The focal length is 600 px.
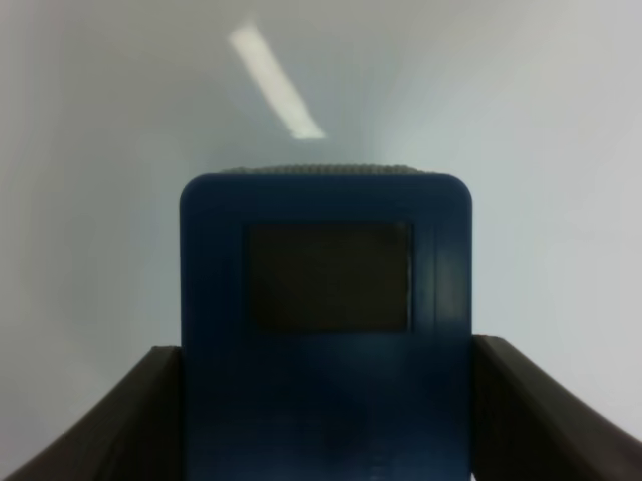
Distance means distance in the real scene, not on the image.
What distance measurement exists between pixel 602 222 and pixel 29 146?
21.0 centimetres

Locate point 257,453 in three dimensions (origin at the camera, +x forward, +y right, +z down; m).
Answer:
(0.110, -0.011, 0.038)

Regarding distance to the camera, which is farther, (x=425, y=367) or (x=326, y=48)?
(x=326, y=48)

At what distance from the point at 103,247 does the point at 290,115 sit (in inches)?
3.19

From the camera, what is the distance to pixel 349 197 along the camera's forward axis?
110 millimetres

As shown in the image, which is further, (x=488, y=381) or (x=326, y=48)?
(x=326, y=48)

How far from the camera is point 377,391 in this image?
0.364 feet

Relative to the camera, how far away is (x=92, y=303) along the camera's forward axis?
218 mm

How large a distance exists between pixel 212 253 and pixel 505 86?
0.512 ft

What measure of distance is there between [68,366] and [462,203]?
0.547 feet

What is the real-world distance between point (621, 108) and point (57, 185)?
20.7 cm

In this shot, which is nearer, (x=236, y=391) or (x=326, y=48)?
(x=236, y=391)

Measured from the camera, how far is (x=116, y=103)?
0.209 metres

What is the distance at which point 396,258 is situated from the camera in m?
0.111

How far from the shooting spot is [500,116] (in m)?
0.225

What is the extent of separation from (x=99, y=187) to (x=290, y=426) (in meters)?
0.135

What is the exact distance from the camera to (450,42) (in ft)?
0.720

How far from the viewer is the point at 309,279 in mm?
110

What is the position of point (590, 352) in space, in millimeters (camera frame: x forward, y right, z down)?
(230, 102, 41)

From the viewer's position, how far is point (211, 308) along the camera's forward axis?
11.0cm

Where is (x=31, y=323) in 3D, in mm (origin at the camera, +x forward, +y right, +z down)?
(216, -102, 28)
